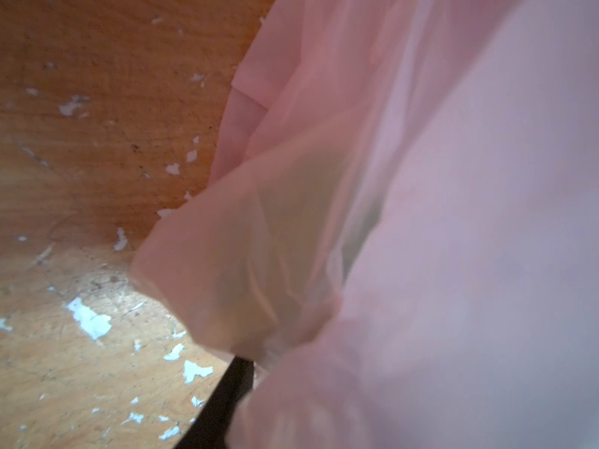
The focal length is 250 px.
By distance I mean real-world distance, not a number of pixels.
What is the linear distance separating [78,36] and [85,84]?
0.012 meters

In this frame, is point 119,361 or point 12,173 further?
point 119,361

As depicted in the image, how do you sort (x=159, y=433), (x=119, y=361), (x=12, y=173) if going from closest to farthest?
(x=12, y=173), (x=119, y=361), (x=159, y=433)

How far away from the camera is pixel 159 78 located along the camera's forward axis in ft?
0.272

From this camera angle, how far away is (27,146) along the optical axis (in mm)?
73

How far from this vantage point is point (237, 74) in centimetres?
9.4

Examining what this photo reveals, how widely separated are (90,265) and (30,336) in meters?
0.032

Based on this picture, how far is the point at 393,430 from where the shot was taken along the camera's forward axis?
5.53 inches

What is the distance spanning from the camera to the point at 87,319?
0.098m

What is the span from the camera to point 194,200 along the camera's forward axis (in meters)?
0.102

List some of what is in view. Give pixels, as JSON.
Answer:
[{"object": "greenish tint", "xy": [280, 233]}]

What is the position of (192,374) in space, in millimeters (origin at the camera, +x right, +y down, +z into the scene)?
(-56, 73, 131)

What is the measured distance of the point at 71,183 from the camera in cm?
8.1

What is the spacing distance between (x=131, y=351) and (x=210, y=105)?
0.343 feet

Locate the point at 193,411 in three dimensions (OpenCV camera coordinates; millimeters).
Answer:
(-58, 97, 139)

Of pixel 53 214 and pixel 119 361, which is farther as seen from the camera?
pixel 119 361

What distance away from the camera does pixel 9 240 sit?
0.079m
